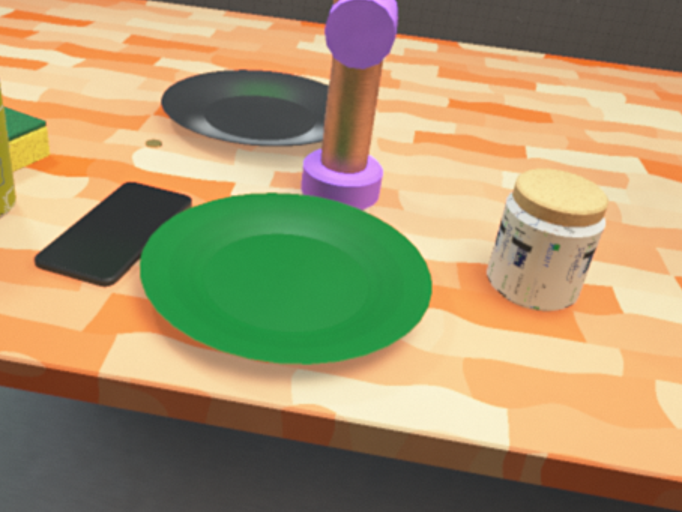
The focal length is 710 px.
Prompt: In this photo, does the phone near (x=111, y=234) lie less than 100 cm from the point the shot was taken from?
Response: yes

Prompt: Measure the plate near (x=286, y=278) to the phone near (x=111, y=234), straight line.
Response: ~15.3 cm

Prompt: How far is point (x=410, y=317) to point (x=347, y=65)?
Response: ~22.6 cm

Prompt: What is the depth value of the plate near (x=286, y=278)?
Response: ~57.3 cm

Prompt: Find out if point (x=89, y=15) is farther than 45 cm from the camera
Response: yes

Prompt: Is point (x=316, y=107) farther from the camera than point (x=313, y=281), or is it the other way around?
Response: point (x=316, y=107)

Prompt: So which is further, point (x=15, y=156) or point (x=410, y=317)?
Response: point (x=15, y=156)

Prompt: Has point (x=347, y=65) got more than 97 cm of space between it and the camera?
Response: no

